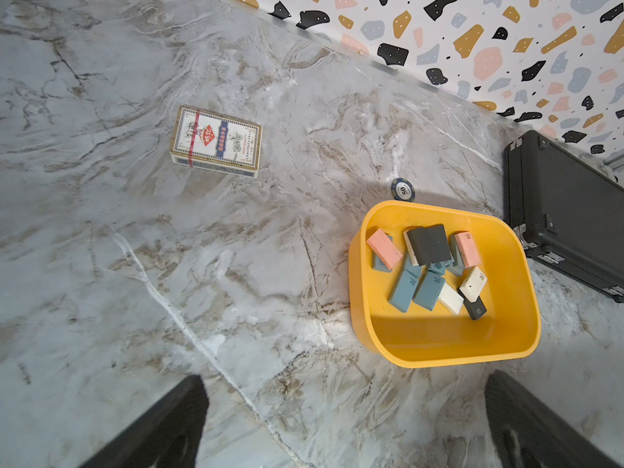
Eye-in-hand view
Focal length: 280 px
To reach the storage box seen at <224, 147>, which way would the poker chip need to slide across the image, right or left?
left
Would advancing the gripper 600 millimetres along its pointing direction leave the fingertips short of the point level with the storage box seen at <224, 147>? (yes/no)
No.
